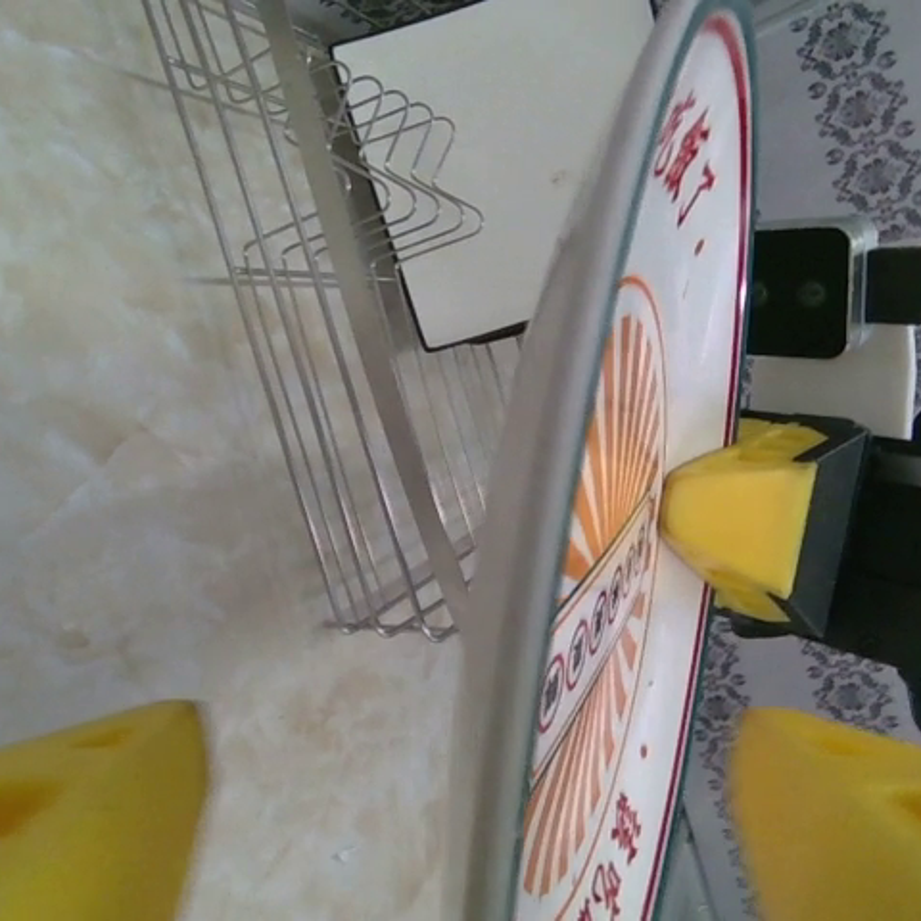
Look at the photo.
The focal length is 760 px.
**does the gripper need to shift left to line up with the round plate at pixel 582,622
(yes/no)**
No

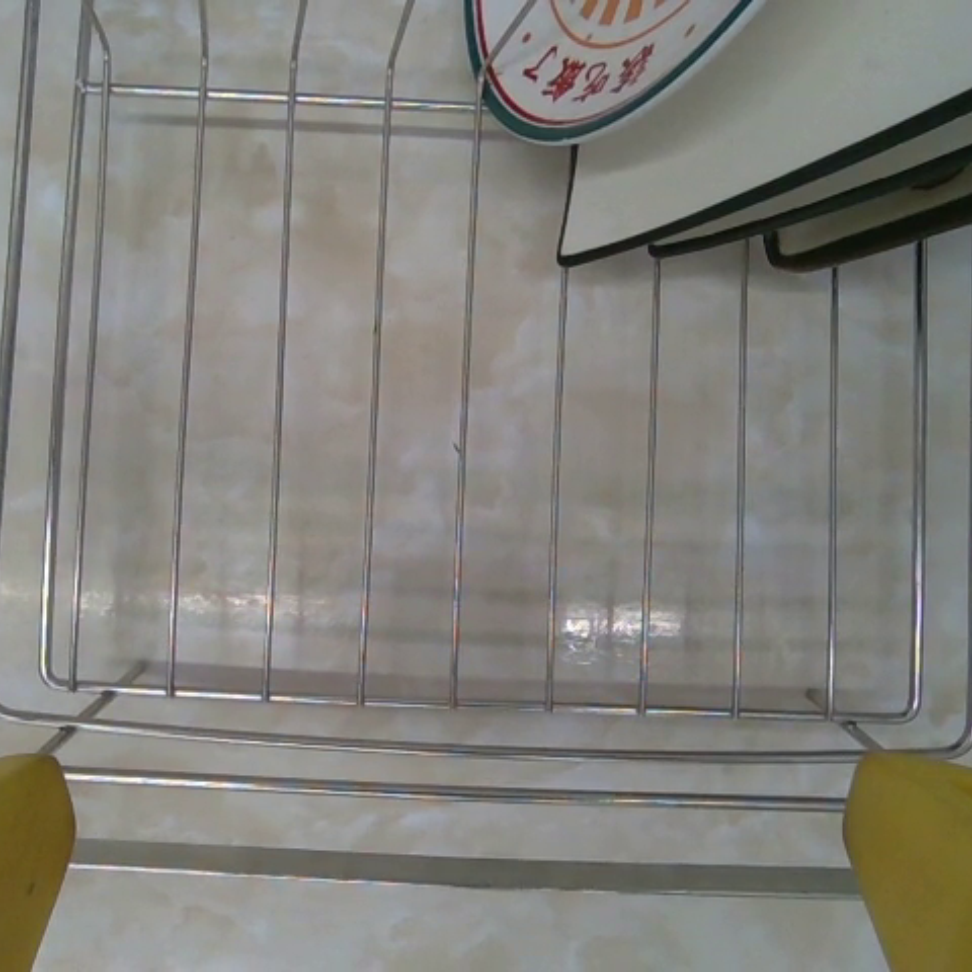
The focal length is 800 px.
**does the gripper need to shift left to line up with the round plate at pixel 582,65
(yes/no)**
No

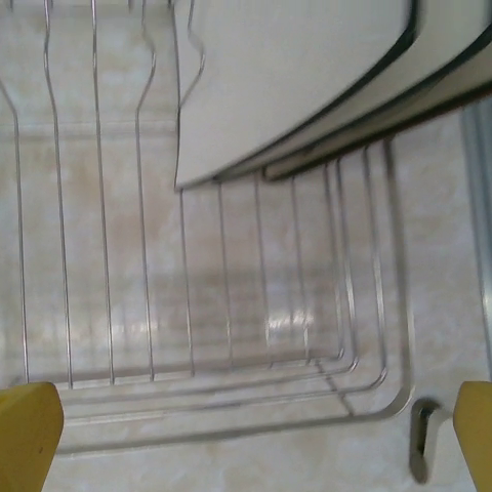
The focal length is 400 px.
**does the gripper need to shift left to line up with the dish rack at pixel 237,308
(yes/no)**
Yes

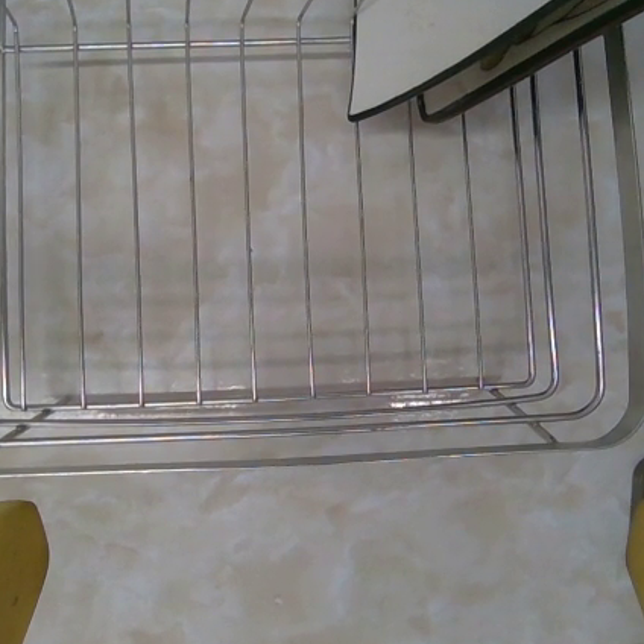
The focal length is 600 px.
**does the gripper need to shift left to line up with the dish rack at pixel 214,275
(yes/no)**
Yes

